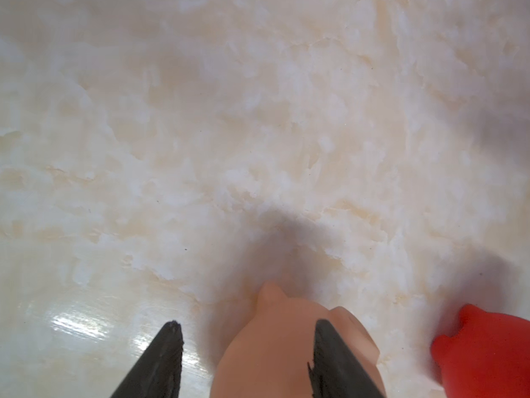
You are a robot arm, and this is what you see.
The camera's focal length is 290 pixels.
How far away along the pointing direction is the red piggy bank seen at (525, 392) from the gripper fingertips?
0.066 metres

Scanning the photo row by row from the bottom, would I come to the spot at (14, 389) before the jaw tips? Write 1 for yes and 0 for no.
1

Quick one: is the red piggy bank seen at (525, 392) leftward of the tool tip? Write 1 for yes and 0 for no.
0

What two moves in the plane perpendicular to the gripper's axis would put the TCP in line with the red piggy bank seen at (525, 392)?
right 0.223 metres, then down 0.156 metres

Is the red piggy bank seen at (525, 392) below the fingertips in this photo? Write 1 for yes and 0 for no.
1

